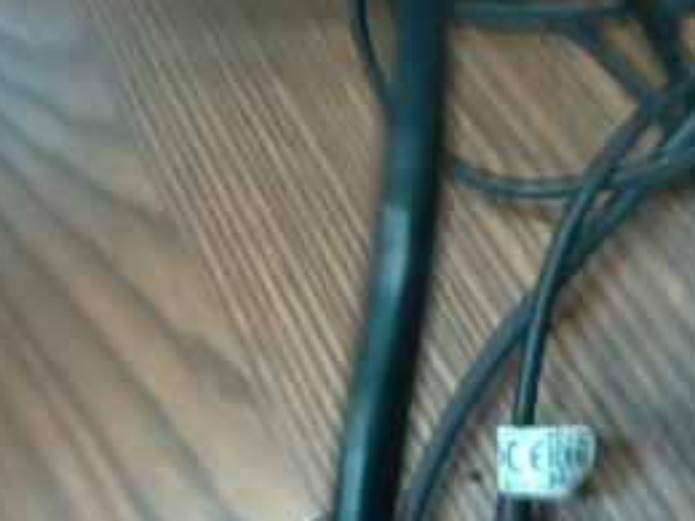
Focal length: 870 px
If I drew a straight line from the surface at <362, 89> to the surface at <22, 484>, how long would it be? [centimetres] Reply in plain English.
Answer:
12.5 centimetres
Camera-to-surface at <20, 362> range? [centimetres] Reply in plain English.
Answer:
Approximately 22.2 centimetres.
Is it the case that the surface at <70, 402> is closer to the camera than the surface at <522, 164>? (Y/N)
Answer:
N
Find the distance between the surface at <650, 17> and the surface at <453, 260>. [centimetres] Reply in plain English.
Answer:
Straight line: 5.9 centimetres.
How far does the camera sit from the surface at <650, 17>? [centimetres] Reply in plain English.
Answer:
About 16.2 centimetres from the camera.
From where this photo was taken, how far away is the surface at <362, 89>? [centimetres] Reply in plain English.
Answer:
I'd say 19.0 centimetres.
